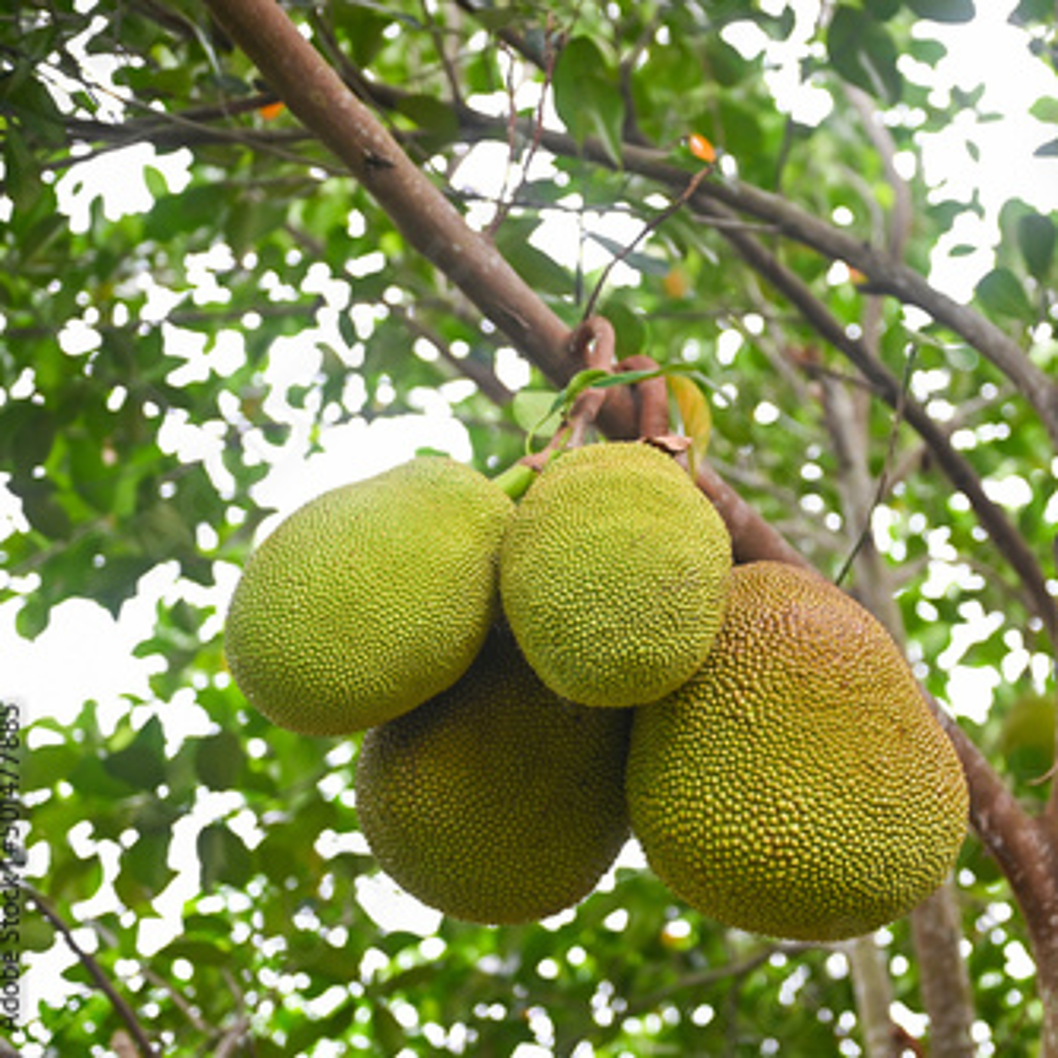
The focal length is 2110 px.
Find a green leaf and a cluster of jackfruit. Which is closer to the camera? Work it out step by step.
Green leaf: pixel (590, 93), depth ≈ 214.1 cm
Cluster of jackfruit: pixel (600, 698), depth ≈ 167.2 cm
Comparison: 167.2 < 214.1
Closer to the camera: cluster of jackfruit
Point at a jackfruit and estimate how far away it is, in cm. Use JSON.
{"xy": [796, 771], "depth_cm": 168.2}
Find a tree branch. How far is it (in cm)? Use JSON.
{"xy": [907, 407], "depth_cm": 249.7}
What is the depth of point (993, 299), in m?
2.491
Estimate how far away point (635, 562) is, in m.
1.666
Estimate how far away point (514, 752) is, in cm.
177.7
